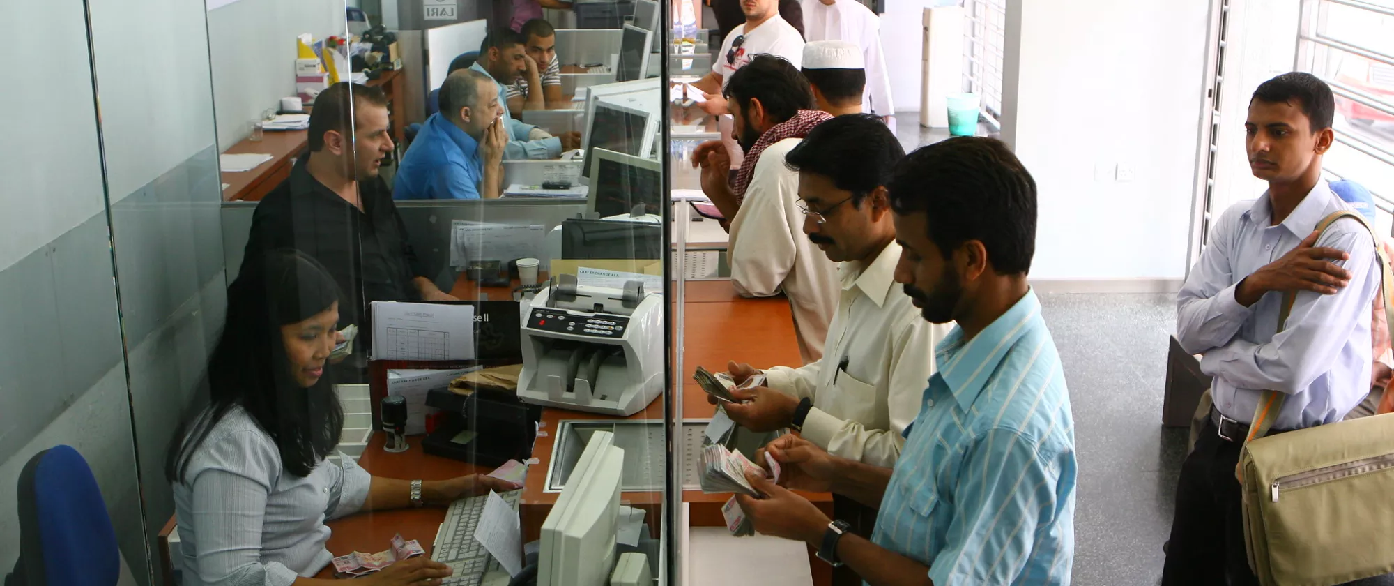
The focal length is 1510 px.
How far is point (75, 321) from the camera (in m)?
3.25
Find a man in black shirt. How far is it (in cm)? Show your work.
Position in the image: (344, 211)
Endpoints: (325, 91), (361, 364)
Size in the image = sqrt((361 - 325)**2 + (364 - 91)**2) = 275 px
True size ~ 60.7 cm
Distance from the camera = focal length * true size / size in the image = 1510 * 60.7 / 275 = 333.3 cm
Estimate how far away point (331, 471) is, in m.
3.38
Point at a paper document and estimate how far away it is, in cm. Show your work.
Position in the image: (422, 331)
Endpoints: (372, 329), (472, 332)
Size in the image = sqrt((472 - 372)**2 + (332 - 329)**2) = 100 px
True size ~ 22.9 cm
Distance from the camera = focal length * true size / size in the image = 1510 * 22.9 / 100 = 345.8 cm
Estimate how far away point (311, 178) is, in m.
3.28
